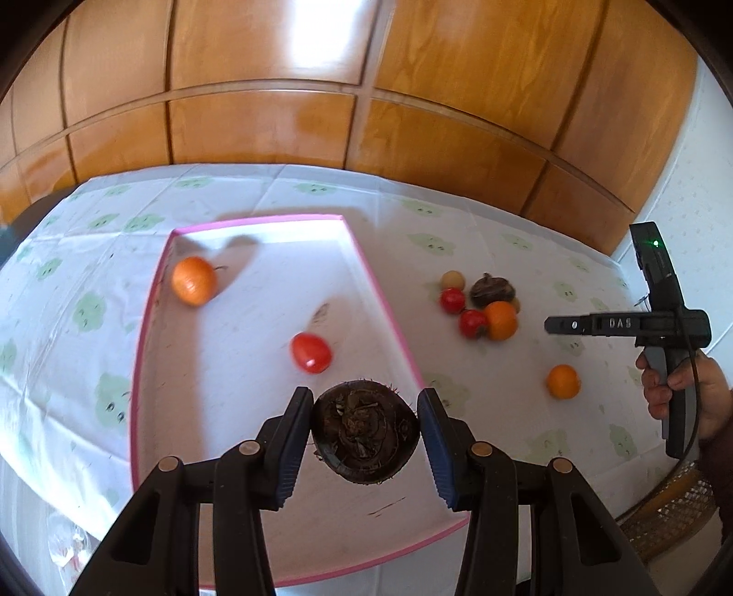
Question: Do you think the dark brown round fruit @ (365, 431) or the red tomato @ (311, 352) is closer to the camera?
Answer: The dark brown round fruit

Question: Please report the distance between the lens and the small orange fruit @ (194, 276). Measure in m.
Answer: 0.190 m

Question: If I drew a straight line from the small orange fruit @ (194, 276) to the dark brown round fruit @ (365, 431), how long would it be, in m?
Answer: 0.177 m

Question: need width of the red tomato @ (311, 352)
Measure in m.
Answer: 0.031 m

